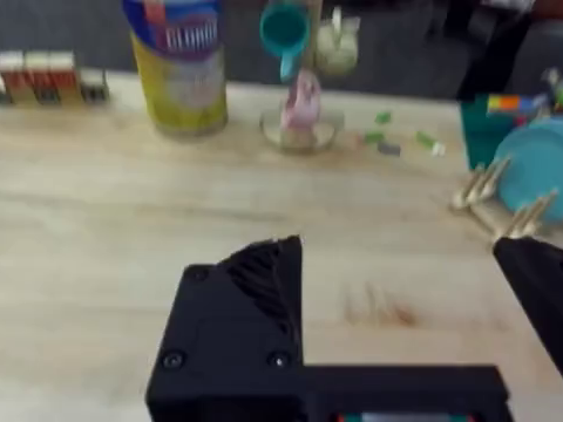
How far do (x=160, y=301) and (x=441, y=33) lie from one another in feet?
10.01

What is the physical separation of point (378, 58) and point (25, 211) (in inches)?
98.15

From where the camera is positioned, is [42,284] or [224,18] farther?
[224,18]

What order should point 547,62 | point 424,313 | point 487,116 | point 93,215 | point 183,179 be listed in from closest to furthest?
point 424,313, point 93,215, point 183,179, point 487,116, point 547,62

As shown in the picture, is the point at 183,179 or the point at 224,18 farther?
the point at 224,18

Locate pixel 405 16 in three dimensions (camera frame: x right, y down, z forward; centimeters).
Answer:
(89.3, -139.8, 305.0)

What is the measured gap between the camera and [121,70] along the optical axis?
2415mm

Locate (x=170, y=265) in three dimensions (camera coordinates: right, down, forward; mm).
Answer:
(-116, 57, 454)

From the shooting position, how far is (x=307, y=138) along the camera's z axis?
0.59m

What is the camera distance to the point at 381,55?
2.65m

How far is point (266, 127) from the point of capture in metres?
0.61

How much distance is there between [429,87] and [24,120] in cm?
224.9

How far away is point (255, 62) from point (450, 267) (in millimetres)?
2296

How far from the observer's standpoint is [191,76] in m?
0.53

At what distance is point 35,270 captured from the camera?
1.461 feet

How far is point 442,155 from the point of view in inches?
23.37

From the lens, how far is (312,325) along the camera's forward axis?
413 mm

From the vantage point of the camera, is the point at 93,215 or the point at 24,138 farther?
the point at 24,138

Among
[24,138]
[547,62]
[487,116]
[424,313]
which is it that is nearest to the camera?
[424,313]

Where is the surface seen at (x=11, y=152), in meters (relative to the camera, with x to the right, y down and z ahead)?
(-0.343, -0.074, 0.562)

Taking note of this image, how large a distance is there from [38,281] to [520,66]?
299.0 cm

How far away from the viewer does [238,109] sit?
0.65 meters

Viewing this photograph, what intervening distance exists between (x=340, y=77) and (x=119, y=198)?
84.21 inches
